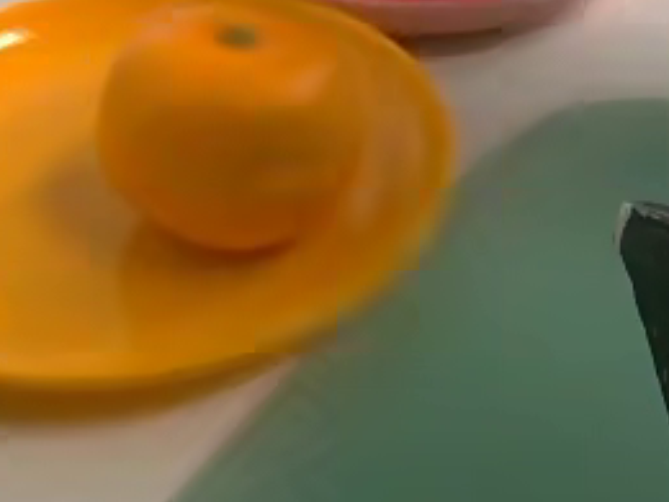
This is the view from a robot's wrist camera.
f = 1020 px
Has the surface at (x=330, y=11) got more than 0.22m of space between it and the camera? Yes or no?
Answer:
Yes.
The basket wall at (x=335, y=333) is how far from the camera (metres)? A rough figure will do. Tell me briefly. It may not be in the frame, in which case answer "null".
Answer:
null
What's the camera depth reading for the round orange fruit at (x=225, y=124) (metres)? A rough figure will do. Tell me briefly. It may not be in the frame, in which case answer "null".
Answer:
I'd say 0.26m.
